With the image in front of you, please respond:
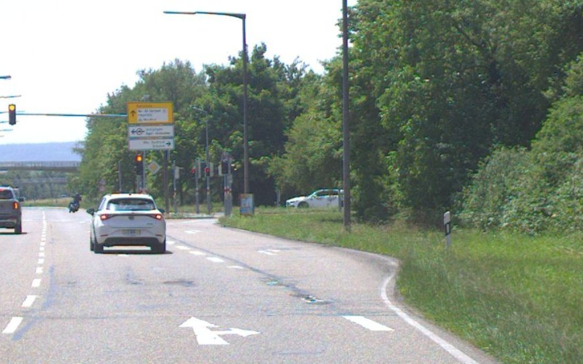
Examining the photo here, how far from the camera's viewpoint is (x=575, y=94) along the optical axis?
66.9m

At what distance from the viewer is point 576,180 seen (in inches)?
2361

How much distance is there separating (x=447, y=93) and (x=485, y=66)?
1.80m

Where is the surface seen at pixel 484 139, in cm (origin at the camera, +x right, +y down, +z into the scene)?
(629, -137, 7484)

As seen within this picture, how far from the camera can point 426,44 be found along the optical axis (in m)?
78.3

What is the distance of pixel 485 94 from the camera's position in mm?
75326

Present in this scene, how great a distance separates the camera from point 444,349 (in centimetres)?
2108

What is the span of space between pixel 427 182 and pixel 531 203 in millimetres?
14379

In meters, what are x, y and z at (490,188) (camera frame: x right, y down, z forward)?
(6.36, 0.20, 73.35)

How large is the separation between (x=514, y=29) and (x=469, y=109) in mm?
4720

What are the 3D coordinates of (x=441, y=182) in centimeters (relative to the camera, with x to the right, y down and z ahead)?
(509, 0, 7796)

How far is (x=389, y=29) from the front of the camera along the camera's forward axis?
79475mm

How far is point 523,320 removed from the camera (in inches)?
861

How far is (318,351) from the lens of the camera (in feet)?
68.6

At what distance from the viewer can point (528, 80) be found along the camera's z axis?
75.4 meters

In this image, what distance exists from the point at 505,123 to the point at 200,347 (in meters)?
54.5

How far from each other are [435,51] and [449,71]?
3.88ft
